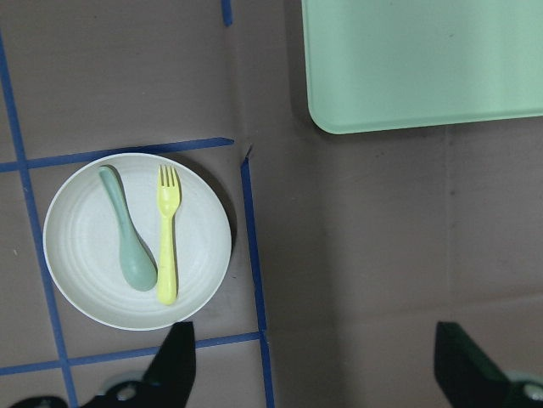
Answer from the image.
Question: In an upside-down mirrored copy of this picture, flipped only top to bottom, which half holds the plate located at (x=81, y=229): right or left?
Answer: left

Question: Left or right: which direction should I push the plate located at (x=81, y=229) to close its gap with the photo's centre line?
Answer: right

